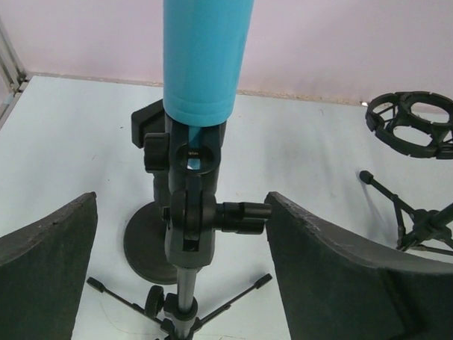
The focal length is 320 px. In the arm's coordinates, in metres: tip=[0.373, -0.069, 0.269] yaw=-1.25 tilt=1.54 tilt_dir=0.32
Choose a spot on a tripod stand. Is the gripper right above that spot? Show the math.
Tripod stand: at (431, 220)
Going straight down, the gripper lands at: (178, 325)
Offset right in the picture ≈ 0.282 m
Offset up in the picture ≈ 0.090 m
Picture right, in the arm's axes = (cos(yaw), sin(yaw)) = (cos(-1.25), sin(-1.25)) = (0.315, -0.949)
Picture up, in the arm's axes = (-sin(yaw), cos(yaw)) = (0.949, 0.315)
Move = offset right × picture right + offset up × picture up = 0.282 × (0.315, -0.949) + 0.090 × (0.949, 0.315) = (0.174, -0.239) m
New position = tip + move = (0.373, -0.069) + (0.174, -0.239) = (0.547, -0.308) m
Length of the move = √(0.174² + (-0.239)²) = 0.296 m
Lined up (within 0.02 m)? 0.296 ≥ 0.02, so no
